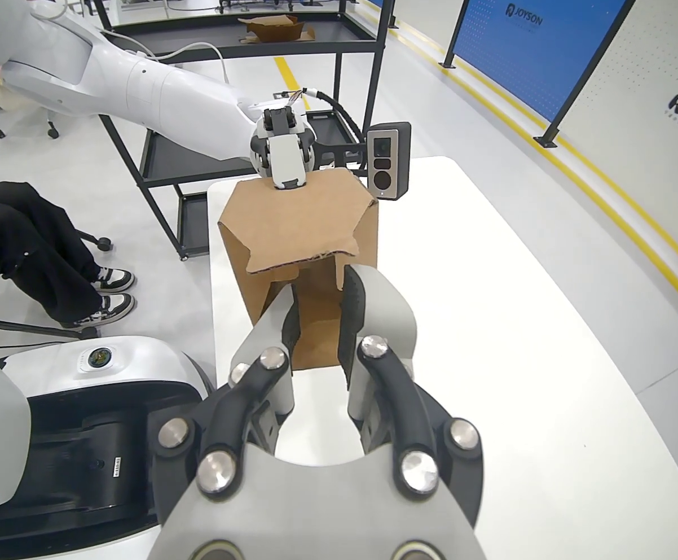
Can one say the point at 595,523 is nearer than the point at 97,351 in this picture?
Yes

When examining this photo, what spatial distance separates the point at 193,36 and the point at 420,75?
7.629ft

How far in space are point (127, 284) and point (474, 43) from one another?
2.970 m

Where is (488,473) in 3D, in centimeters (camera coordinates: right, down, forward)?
(18.0, 23.5, 33.2)

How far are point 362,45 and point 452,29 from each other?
247.0cm

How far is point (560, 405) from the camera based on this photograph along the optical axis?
1.258 feet

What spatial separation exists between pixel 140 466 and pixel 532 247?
1.676 metres

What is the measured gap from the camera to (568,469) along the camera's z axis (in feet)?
1.115

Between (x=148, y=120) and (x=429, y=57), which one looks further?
(x=429, y=57)

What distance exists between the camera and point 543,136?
5.996ft

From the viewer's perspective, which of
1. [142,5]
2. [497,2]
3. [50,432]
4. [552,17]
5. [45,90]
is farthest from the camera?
[142,5]

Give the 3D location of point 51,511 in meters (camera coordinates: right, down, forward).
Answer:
(-0.551, 0.448, 0.461)

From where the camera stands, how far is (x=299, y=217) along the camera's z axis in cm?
13.7

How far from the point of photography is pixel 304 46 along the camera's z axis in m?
0.685

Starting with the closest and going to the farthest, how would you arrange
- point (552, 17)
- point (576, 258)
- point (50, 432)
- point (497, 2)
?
1. point (50, 432)
2. point (576, 258)
3. point (552, 17)
4. point (497, 2)

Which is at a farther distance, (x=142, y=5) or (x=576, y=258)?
(x=142, y=5)

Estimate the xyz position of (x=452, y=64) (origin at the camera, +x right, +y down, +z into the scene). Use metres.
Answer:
(1.070, -2.031, 2.448)

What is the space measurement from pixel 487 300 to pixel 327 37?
2.842ft

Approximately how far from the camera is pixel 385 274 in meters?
0.477

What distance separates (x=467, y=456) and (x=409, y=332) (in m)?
0.039

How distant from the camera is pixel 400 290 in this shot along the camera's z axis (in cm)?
46.2

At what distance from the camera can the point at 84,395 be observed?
1.718ft

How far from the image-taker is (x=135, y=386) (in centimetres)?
54.6
